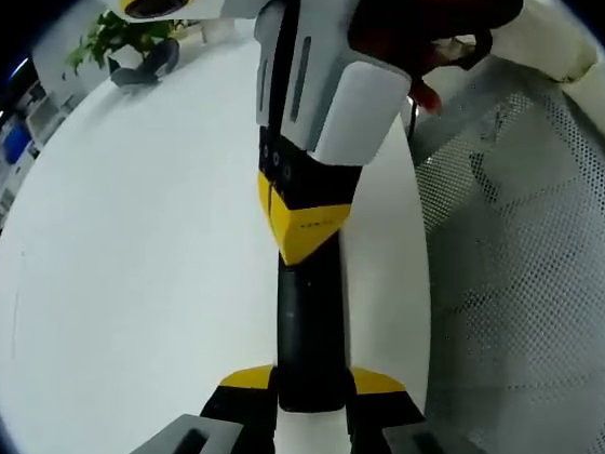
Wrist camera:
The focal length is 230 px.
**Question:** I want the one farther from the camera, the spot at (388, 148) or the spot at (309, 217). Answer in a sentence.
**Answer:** My answer is the spot at (388, 148).

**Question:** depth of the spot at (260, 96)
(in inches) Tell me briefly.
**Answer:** Estimated at 3.8 inches.

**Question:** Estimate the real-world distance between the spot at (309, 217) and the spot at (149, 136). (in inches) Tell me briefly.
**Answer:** About 10.8 inches apart.

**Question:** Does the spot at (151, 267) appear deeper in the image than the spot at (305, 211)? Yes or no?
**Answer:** yes

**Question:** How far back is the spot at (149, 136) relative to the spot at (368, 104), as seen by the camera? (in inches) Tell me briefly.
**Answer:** By about 7.1 inches.

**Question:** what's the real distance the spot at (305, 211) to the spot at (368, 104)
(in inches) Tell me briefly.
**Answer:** Straight line: 1.8 inches.

